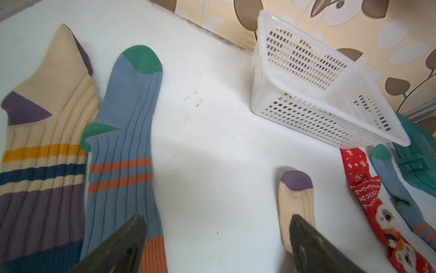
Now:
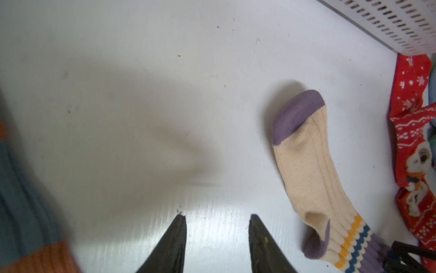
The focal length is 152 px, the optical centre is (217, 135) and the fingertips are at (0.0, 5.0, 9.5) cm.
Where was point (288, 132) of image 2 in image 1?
[289, 186]
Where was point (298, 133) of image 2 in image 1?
[295, 191]
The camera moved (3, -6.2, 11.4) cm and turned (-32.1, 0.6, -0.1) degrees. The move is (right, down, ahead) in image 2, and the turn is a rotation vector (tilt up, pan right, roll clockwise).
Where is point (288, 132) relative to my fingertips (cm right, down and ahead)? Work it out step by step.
Match in image 1: (289, 186)
Lens distortion: small, but non-square pixels can throw off triangulation
Depth ~ 15.0 cm
Right of the camera = (x - centre x) * depth / focal length = (288 - 217) * 15.0 / 152 = 7.0 cm
Down from the camera = (y - centre y) * depth / focal length = (132 - 135) * 15.0 / 152 = -0.3 cm
Offset = (right, down, depth) - fingertips = (7.0, -0.3, 15.0) - (0.0, 5.0, 9.5) = (7.0, -5.3, 5.5) cm
Between the fingers? no
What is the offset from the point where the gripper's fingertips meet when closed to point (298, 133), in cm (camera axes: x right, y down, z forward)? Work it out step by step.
Match in image 1: (295, 191)
Lens distortion: small, but non-square pixels can throw off triangulation
Depth ~ 15.4 cm
Right of the camera = (x - centre x) * depth / focal length = (298 - 217) * 15.4 / 152 = 8.2 cm
Down from the camera = (y - centre y) * depth / focal length = (133 - 135) * 15.4 / 152 = -0.2 cm
Offset = (right, down, depth) - fingertips = (8.2, -0.2, 15.4) - (0.0, 5.0, 9.5) = (8.2, -5.2, 5.9) cm
Between the fingers? no
